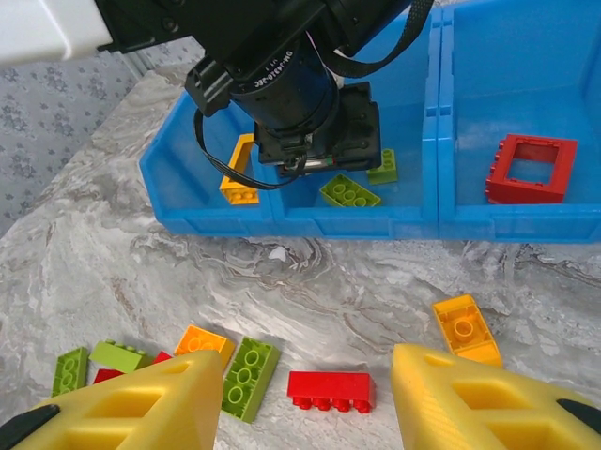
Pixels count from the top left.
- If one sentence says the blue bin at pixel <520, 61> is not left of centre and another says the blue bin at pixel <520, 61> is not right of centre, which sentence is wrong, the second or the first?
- The second
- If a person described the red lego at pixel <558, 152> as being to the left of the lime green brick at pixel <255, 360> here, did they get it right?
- No
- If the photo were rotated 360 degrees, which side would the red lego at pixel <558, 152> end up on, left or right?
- Right
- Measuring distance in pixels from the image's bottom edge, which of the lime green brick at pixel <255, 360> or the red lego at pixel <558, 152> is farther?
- The red lego
